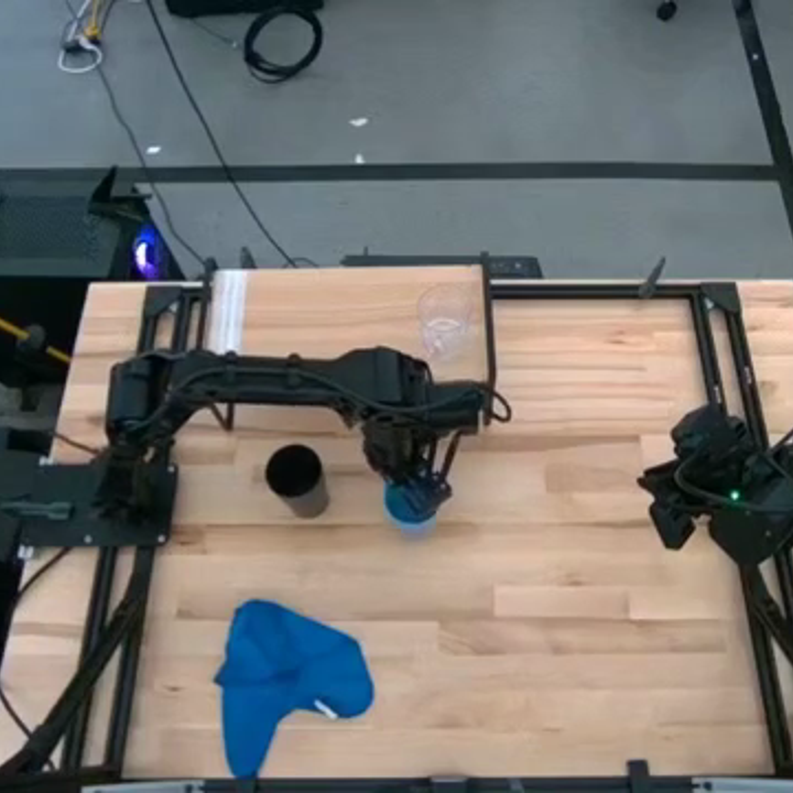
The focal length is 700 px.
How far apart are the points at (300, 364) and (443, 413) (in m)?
0.17
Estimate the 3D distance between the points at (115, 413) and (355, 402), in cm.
23.5
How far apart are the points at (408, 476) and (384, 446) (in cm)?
7.6
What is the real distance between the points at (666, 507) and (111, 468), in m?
0.63
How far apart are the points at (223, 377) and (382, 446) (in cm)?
21.5
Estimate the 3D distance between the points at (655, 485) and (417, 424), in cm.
28.3
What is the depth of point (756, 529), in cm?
62.1
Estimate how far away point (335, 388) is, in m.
0.71
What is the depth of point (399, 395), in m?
0.72
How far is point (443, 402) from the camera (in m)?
0.77
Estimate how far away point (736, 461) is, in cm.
71.9
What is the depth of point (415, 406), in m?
0.76
